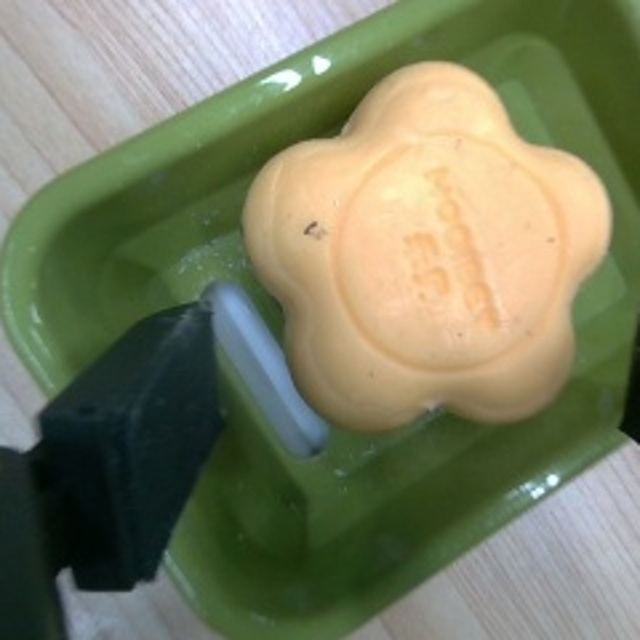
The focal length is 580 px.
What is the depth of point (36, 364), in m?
0.088
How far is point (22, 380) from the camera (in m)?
0.123
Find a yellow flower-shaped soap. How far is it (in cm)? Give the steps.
Position in the image: (428, 225)
Edges: (291, 364), (579, 161)
Size in the image = √((579 - 291)² + (364 - 161)²) = 352 px
True size ≈ 4.7 cm
Distance from the camera = focal length × true size / size in the image = 580 × 4.7 / 352 = 7.7 cm
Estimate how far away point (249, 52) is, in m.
0.127
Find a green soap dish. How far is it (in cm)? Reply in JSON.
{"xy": [310, 537], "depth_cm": 12.1}
